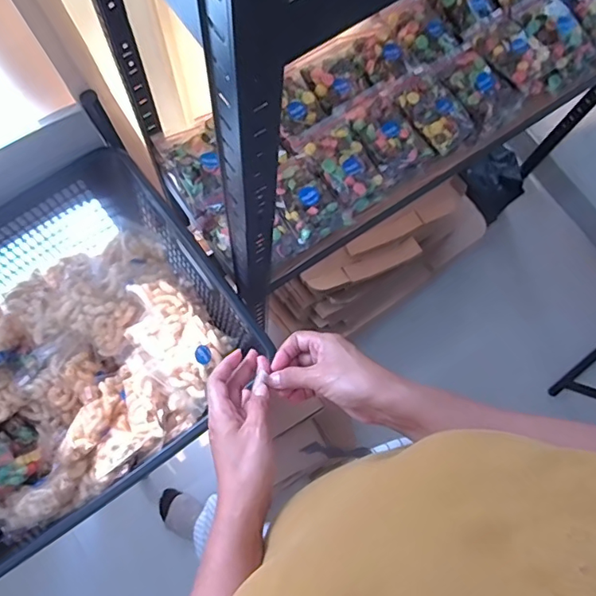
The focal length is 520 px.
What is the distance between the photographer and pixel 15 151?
0.68 metres

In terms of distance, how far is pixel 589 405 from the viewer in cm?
129.5

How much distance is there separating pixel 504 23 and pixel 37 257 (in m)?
0.83

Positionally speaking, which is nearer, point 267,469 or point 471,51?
point 267,469

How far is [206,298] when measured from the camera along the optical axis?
2.749 ft

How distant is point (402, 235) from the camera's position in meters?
1.21

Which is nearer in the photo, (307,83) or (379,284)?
(307,83)

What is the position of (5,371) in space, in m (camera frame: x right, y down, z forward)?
(-0.475, 0.119, 0.810)

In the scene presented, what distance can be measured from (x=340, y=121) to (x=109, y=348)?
1.632 ft

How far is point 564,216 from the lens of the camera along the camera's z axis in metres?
1.44

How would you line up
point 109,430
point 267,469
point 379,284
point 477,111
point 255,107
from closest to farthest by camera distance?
point 255,107 → point 267,469 → point 109,430 → point 477,111 → point 379,284

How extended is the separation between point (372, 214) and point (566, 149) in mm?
837

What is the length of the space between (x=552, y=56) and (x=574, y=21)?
0.07 meters

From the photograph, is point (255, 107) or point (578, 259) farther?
point (578, 259)

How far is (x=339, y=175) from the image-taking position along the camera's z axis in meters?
0.77

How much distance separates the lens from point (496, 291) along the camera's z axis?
1.44 metres

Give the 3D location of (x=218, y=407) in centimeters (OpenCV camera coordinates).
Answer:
(-7.1, 9.7, 44.8)

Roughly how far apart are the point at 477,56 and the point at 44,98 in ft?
2.10

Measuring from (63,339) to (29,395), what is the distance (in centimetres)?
9.9

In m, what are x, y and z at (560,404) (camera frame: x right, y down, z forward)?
(0.656, 0.270, 1.320)

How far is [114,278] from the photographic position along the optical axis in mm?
819

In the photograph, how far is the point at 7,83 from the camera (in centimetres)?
67.7

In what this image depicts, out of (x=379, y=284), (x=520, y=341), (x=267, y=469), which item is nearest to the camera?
(x=267, y=469)
